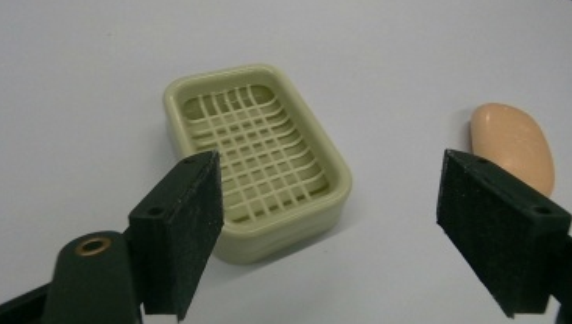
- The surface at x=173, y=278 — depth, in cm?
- 7 cm
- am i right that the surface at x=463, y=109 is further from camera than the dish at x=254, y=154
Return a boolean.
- True
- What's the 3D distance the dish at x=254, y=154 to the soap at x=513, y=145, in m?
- 0.18 m
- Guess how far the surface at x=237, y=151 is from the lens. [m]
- 0.21 m
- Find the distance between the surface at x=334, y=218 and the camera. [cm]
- 20 cm
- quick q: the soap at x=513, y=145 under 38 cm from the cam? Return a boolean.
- True
